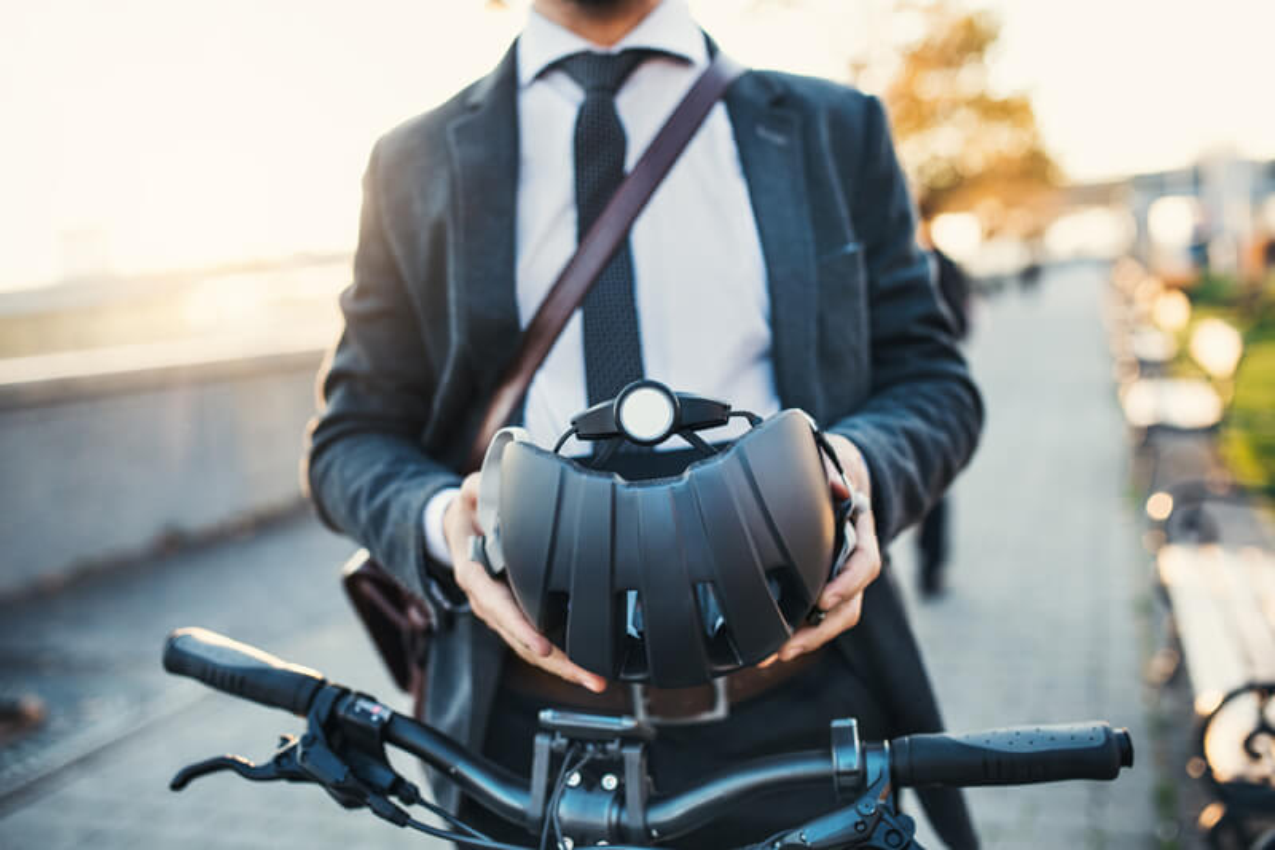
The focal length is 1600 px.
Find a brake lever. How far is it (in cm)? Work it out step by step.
Location: (322, 766)
Edge pixels: (182, 769), (418, 791)
Apparent span = √((418 − 182)² + (791 − 769)²) = 237 px
Physical span ≈ 16.2 cm
Distance from the camera = focal length × physical span ÷ apparent span = 1600 × 16.2 ÷ 237 = 109.4 cm
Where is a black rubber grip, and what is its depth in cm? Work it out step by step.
Location: (1011, 755)
Edge pixels: (890, 761), (1132, 748)
Apparent span = √((1132 − 890)² + (761 − 748)²) = 242 px
Physical span ≈ 14.8 cm
Distance from the camera = focal length × physical span ÷ apparent span = 1600 × 14.8 ÷ 242 = 97.9 cm
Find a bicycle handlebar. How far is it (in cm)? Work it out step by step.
Location: (706, 796)
Edge pixels: (164, 668), (1129, 764)
Apparent span = √((1129 − 164)² + (764 − 668)²) = 970 px
Physical span ≈ 62.3 cm
Distance from the camera = focal length × physical span ÷ apparent span = 1600 × 62.3 ÷ 970 = 102.8 cm
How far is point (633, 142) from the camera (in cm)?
125.2
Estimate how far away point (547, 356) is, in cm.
122.2
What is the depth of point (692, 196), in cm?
124.1
